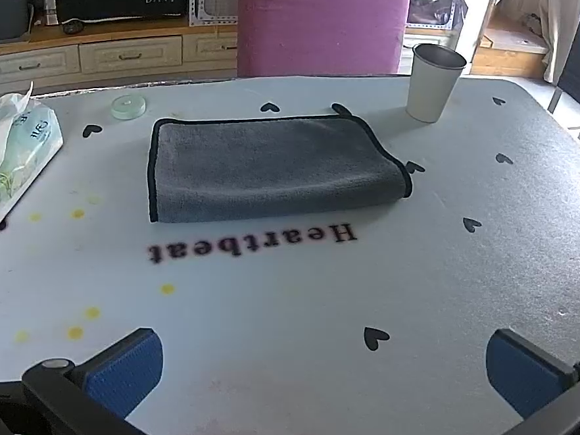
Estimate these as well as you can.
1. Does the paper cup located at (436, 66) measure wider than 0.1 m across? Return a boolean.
False
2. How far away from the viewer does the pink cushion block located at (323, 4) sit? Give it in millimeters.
1918 mm.
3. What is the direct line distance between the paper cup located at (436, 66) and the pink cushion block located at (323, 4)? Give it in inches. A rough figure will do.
57 in.
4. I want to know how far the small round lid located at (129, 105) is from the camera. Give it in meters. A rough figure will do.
0.64 m.
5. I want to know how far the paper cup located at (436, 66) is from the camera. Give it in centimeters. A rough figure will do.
66 cm.
